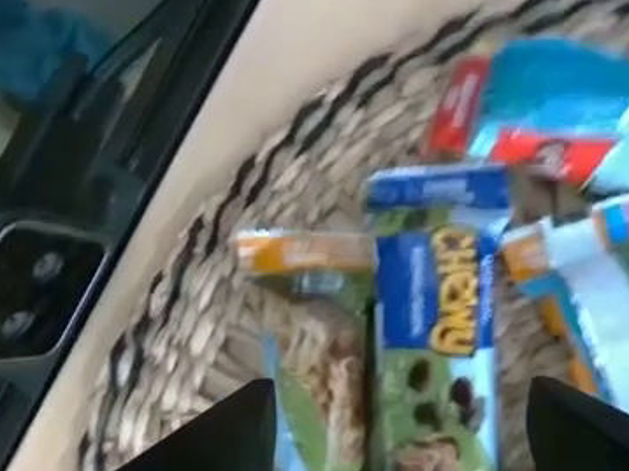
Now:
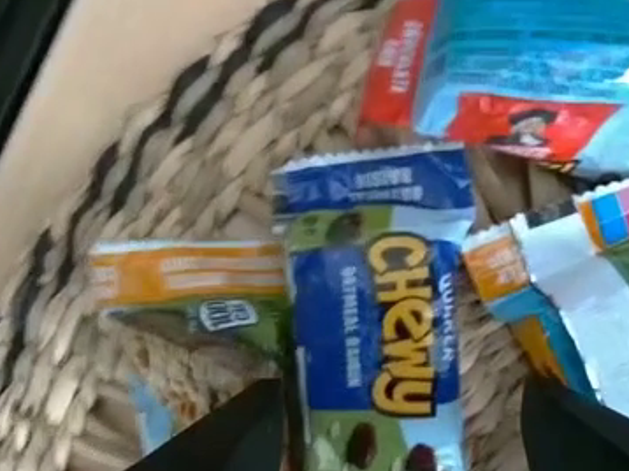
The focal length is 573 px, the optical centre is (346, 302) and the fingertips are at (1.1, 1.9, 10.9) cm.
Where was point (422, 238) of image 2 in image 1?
[472, 228]
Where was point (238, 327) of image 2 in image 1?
[333, 289]
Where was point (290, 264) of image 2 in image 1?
[375, 245]
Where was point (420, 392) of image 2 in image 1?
[465, 338]
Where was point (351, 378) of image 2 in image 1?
[415, 326]
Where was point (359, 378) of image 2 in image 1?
[420, 326]
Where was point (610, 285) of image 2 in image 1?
[611, 273]
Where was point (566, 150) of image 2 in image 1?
[583, 169]
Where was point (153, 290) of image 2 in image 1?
[273, 263]
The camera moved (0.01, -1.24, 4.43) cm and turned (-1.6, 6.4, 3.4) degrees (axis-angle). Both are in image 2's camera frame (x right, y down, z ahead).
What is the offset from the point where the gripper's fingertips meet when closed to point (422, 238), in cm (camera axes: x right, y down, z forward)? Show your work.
Same point in image 1: (472, 228)
Lens distortion: small
Without the rotation = (472, 228) rotated by (1.6, -6.4, -3.4) degrees = (402, 208)
Parallax in y = 208 - 238 = -30 px
Pixels from centre = 208 - 302 = -94 px
Depth = (focal length * move down - pixels from centre * move ahead) / parallax = (573 * (-1.24) - (-94) * 4.43) / (-30) = (-710.52 - (-416.42)) / (-30) = -294.1 / (-30) = 9.8 cm
Right of the camera = (x - centre x) * depth / focal length = (422 - 346) * 9.8 / 573 = 1.3 cm
Down from the camera = (y - centre y) * depth / focal length = (238 - 302) * 9.8 / 573 = -1.1 cm
From the fingertips = (right, down, depth) - fingertips = (1.3, -1.1, 9.8) - (1.1, 1.9, 10.9) = (0.2, -3.0, -1.1) cm
Between the fingers? no
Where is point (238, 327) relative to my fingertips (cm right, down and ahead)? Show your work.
Same point in image 1: (333, 289)
Lens distortion: small
Without the rotation = (333, 289) rotated by (1.6, -6.4, -3.4) degrees = (267, 275)
Parallax in y = 275 - 327 = -52 px
Pixels from centre = 275 - 302 = -27 px
Depth = (focal length * move down - pixels from centre * move ahead) / parallax = (573 * (-1.24) - (-27) * 4.43) / (-52) = (-710.52 - (-119.61)) / (-52) = -590.91 / (-52) = 11.4 cm
Right of the camera = (x - centre x) * depth / focal length = (238 - 346) * 11.4 / 573 = -2.1 cm
Down from the camera = (y - centre y) * depth / focal length = (327 - 302) * 11.4 / 573 = 0.5 cm
From the fingertips = (right, down, depth) - fingertips = (-2.1, 0.5, 11.4) - (1.1, 1.9, 10.9) = (-3.2, -1.4, 0.5) cm
Between the fingers? maybe
